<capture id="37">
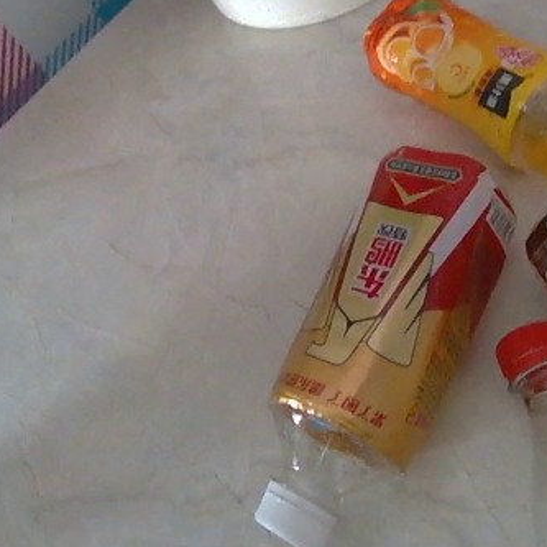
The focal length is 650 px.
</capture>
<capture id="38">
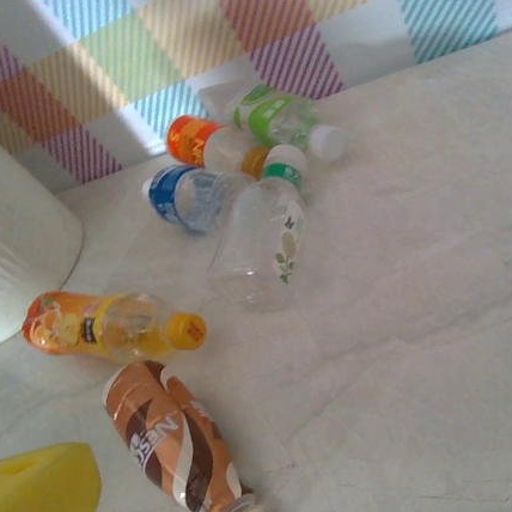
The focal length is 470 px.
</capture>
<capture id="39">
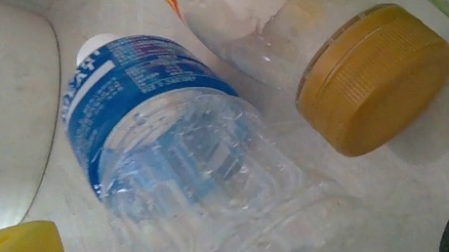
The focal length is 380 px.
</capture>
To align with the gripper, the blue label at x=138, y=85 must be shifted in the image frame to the right.
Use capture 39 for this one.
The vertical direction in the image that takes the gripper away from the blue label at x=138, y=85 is down.
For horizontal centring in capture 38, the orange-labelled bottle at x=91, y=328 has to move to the right.
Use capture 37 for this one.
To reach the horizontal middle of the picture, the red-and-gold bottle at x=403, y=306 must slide left.
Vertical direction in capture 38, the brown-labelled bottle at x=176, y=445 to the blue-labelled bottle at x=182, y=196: up.
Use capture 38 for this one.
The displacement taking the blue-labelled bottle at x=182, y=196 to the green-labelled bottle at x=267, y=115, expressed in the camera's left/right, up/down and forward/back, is 8.3 cm to the right, 8.5 cm up and 1.0 cm forward.
